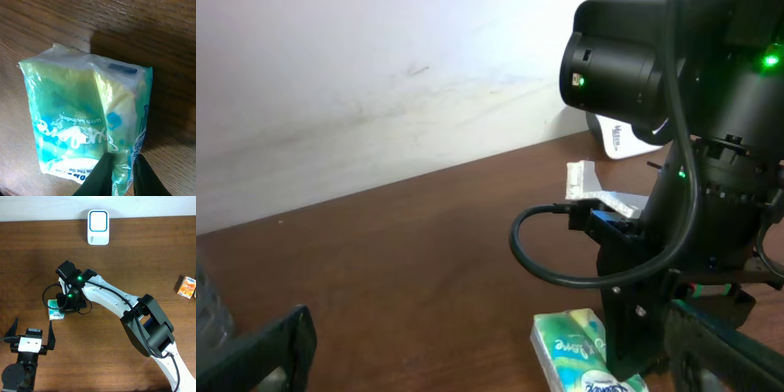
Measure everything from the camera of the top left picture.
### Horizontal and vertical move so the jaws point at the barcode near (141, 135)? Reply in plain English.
The lateral and vertical move bringing the gripper in line with the barcode near (141, 135) is 0.9cm to the right and 2.2cm up.

